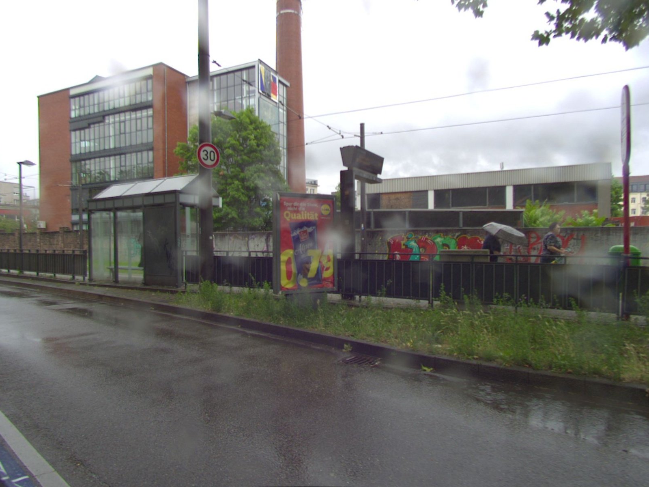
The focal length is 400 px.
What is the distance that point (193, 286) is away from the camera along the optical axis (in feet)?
36.1

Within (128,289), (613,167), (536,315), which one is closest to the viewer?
(536,315)

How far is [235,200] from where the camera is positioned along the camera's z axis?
35165 mm

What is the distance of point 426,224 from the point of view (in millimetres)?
17424

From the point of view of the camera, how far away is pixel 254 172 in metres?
32.2

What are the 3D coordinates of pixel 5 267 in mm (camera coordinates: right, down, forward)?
(-13513, 971, 16584)

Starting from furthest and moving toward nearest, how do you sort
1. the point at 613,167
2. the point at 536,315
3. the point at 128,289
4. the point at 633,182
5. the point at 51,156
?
the point at 51,156, the point at 613,167, the point at 128,289, the point at 633,182, the point at 536,315

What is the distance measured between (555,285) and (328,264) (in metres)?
3.86

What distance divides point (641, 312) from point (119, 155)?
42705 mm

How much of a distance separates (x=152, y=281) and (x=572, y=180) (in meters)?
20.2

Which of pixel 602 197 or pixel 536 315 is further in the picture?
pixel 602 197

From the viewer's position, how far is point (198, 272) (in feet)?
34.1

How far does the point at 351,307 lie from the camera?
8.05 meters

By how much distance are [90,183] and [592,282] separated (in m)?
45.9

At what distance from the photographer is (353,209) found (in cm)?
840

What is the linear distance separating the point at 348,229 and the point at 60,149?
47.0 meters

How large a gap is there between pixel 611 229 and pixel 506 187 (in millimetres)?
6659

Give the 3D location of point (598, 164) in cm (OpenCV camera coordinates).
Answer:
(1337, -376, 2036)

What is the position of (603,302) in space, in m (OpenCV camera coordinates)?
(4.30, 0.88, 6.44)

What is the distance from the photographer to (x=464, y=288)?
7.32 m

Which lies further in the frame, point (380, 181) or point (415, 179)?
point (415, 179)

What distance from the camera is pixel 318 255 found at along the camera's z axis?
25.8 feet

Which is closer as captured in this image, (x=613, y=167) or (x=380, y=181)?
(x=380, y=181)
